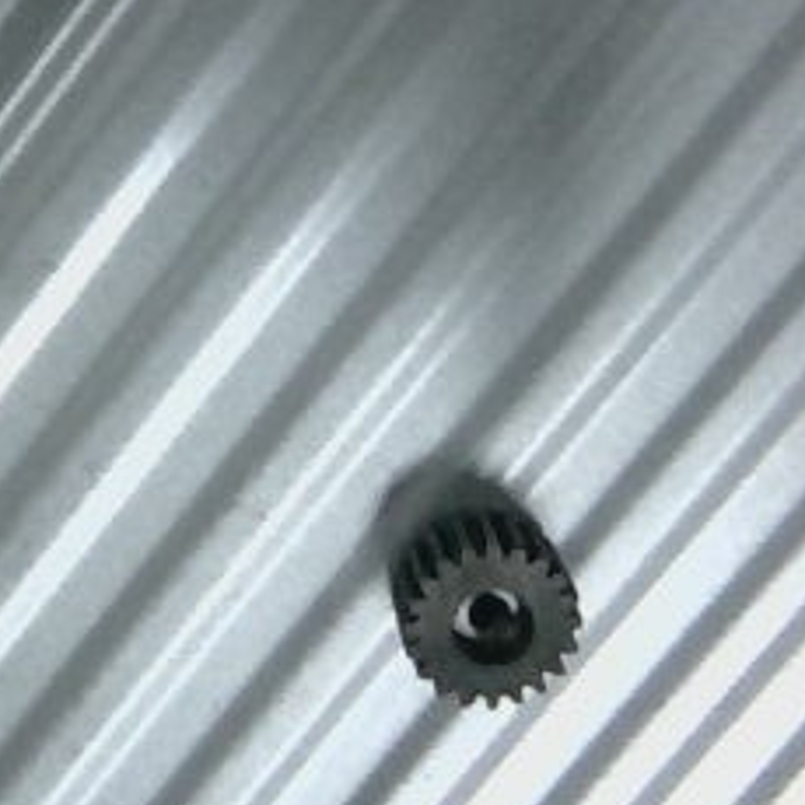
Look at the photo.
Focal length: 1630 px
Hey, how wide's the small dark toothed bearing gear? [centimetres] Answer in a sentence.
A grasp on the small dark toothed bearing gear requires a jaw opening of about 2.1cm.
